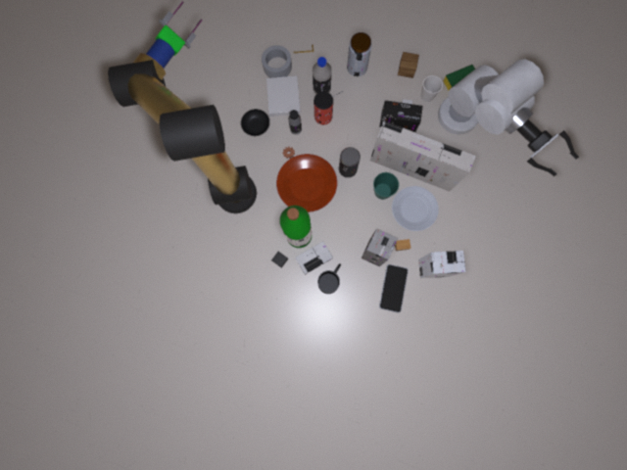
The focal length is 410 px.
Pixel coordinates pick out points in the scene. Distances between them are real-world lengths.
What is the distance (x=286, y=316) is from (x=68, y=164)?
94.4 centimetres

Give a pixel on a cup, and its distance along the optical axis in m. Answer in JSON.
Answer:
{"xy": [431, 86], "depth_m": 1.471}

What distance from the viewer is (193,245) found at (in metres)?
1.404

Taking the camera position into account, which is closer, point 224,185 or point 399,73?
point 224,185

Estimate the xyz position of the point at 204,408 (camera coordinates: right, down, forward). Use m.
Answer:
(-0.345, 0.548, 1.304)

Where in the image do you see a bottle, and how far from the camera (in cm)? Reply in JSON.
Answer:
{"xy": [296, 226], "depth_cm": 113.8}

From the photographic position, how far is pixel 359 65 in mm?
1434

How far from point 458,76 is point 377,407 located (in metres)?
1.156

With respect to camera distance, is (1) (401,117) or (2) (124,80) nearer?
(2) (124,80)

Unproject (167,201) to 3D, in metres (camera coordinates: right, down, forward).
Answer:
(-0.508, -0.117, 1.435)

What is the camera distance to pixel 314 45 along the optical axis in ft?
5.044

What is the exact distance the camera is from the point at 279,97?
4.834ft

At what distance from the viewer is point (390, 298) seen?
1.350 m

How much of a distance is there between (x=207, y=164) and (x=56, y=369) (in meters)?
0.882

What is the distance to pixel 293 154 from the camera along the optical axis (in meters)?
1.450

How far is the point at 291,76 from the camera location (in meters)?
1.488

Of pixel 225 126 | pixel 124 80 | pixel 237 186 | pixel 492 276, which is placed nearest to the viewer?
pixel 124 80

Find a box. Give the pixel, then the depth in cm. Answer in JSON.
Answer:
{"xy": [420, 157], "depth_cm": 126.3}

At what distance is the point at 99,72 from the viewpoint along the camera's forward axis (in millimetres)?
1533

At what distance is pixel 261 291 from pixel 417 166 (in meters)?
0.654
